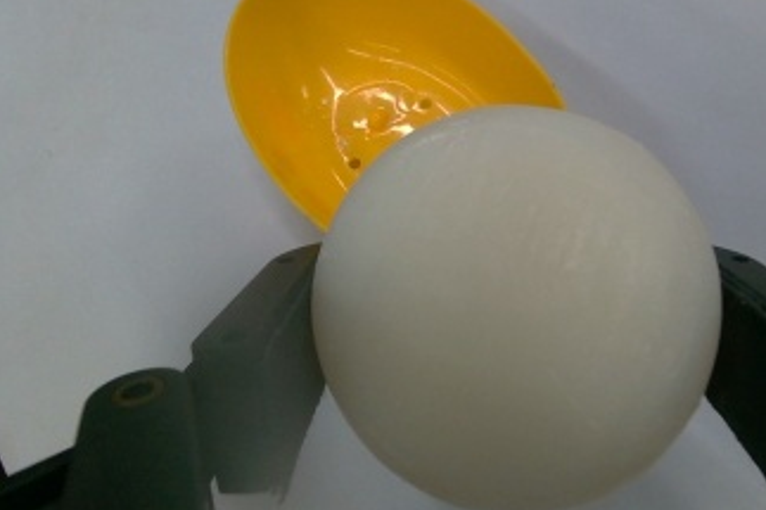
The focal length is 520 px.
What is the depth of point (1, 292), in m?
0.212
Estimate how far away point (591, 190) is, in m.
0.067
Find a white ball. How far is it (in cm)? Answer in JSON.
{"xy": [518, 316], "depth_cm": 6.4}
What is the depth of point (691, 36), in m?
0.194
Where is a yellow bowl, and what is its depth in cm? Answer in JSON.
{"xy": [375, 77], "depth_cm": 17.8}
